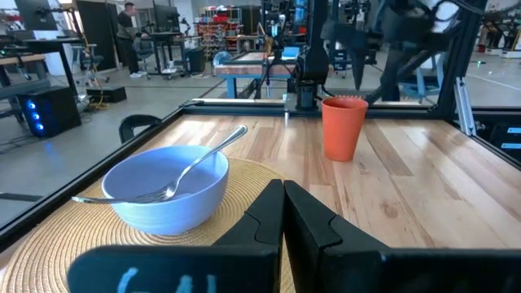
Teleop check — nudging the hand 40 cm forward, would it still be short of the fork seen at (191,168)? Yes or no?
no

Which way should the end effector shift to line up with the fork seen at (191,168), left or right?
left

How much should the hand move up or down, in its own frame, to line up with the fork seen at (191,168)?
10.6 cm down

